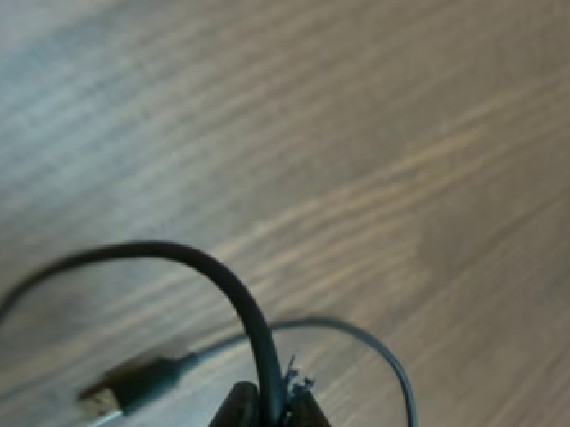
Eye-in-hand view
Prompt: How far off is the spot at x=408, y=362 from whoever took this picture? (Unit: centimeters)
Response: The depth is 28.8 cm.

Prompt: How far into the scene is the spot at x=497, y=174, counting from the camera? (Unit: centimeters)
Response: Around 31.8 cm.

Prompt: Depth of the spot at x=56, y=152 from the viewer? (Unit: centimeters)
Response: 21.4 cm, roughly.

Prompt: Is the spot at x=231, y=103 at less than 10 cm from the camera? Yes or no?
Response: no

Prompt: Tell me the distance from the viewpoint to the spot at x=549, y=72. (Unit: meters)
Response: It's about 0.339 m away.

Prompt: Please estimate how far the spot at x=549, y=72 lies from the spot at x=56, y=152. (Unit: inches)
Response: Just about 11.6 in.

